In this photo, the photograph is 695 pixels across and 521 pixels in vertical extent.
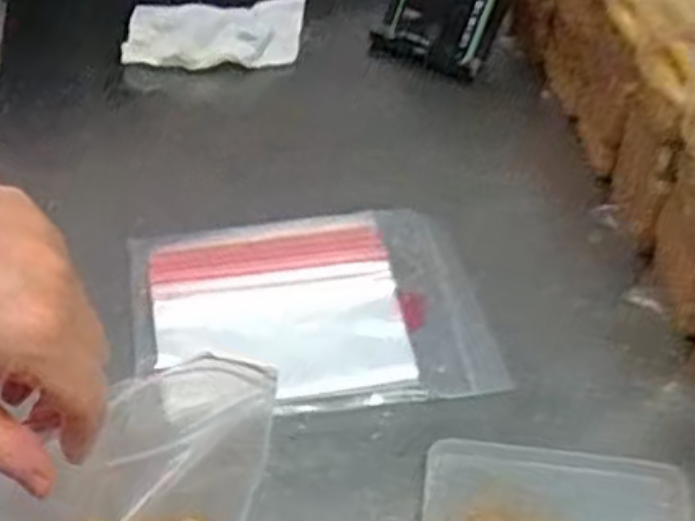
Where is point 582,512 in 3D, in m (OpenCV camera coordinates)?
(0.132, 0.143, 0.592)

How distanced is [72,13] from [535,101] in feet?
1.365

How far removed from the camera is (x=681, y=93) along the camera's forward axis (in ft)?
2.224

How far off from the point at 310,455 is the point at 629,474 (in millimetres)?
184

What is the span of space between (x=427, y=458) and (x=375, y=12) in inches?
19.92

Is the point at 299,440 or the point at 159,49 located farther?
the point at 159,49

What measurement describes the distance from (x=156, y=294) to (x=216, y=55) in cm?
29.4

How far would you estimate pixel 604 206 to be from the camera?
0.765 m

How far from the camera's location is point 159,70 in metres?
0.888

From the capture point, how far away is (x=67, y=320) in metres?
0.353

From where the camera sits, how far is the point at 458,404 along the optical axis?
640 millimetres

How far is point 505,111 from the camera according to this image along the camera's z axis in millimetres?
886

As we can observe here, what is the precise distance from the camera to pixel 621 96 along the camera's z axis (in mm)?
749

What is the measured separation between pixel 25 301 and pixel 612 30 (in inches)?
21.25

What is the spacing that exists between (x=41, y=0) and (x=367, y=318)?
0.465 meters

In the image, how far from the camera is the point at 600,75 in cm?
78.8

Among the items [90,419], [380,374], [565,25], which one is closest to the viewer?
[90,419]

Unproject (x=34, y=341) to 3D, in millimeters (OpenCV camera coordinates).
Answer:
(-107, 28, 340)

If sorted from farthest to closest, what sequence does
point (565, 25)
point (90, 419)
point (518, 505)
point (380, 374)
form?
point (565, 25), point (380, 374), point (518, 505), point (90, 419)

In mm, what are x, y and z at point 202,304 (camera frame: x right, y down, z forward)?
(-96, 29, 670)

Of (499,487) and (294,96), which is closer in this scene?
(499,487)

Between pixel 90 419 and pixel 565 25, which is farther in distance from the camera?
pixel 565 25

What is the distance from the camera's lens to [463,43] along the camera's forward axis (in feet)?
2.943
